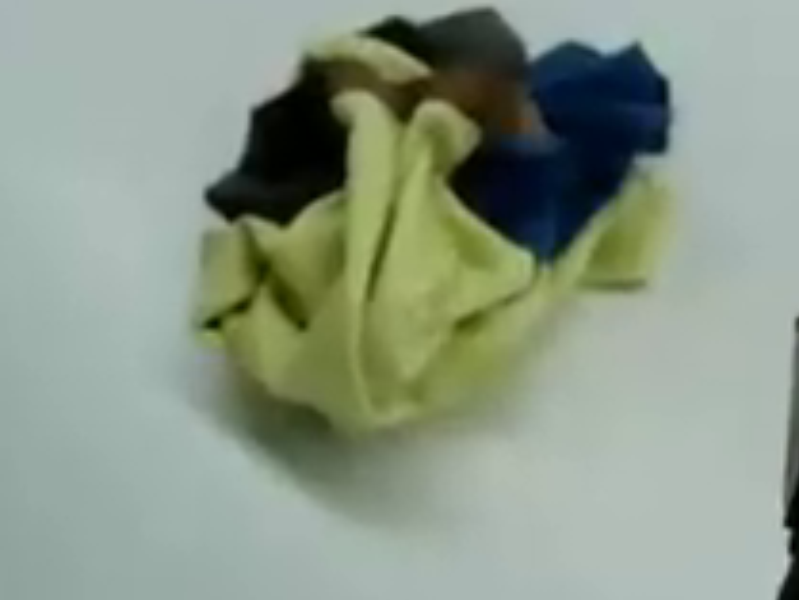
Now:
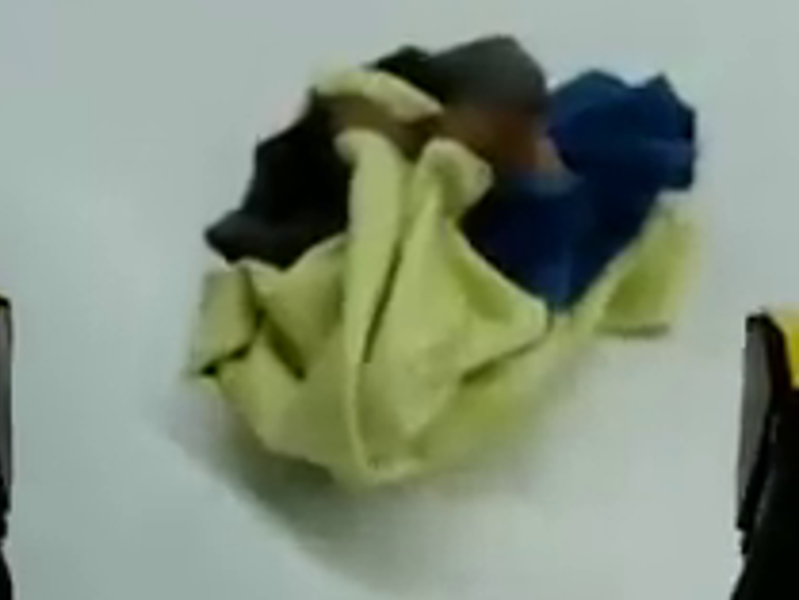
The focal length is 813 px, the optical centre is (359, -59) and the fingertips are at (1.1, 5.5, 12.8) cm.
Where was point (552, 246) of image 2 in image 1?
[537, 201]
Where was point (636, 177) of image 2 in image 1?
[614, 140]
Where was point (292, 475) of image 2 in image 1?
[293, 421]
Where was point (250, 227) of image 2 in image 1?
[248, 186]
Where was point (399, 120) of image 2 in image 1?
[391, 83]
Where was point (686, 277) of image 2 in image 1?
[662, 235]
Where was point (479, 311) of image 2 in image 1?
[469, 262]
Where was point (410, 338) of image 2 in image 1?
[408, 285]
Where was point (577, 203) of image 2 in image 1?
[561, 163]
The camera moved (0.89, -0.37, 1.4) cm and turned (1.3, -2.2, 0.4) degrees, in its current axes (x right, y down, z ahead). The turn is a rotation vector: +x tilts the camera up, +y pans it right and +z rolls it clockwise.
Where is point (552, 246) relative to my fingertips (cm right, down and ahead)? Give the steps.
In image 1: (537, 201)
Lens distortion: too large to triangulate
Depth ≈ 24.3 cm
Right of the camera ≈ 6.2 cm
Down from the camera ≈ 9.8 cm
From the fingertips = (right, down, depth) - fingertips = (6.2, 9.8, 24.3) - (1.1, 5.5, 12.8) = (5.1, 4.3, 11.5) cm
Between the fingers? no
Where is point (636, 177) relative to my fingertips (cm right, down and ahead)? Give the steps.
In image 1: (614, 140)
Lens distortion: too large to triangulate
Depth ≈ 26.7 cm
Right of the camera ≈ 9.8 cm
Down from the camera ≈ 8.3 cm
From the fingertips = (right, down, depth) - fingertips = (9.8, 8.3, 26.7) - (1.1, 5.5, 12.8) = (8.7, 2.8, 13.9) cm
Between the fingers? no
